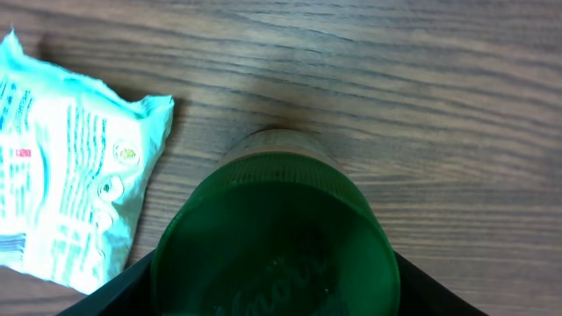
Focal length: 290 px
- At what distance from the camera does pixel column 470, row 26 appear?
(A) 13.6cm
(B) 6.7cm
- A
- How far do you reckon pixel column 205, row 270 is from pixel column 283, row 237?
(A) 2.2cm
(B) 3.3cm
- A
- What's the length of the vector from pixel column 242, row 39 to pixel column 81, row 204?
(A) 2.9cm
(B) 22.1cm
(C) 11.2cm
(D) 5.7cm
- C
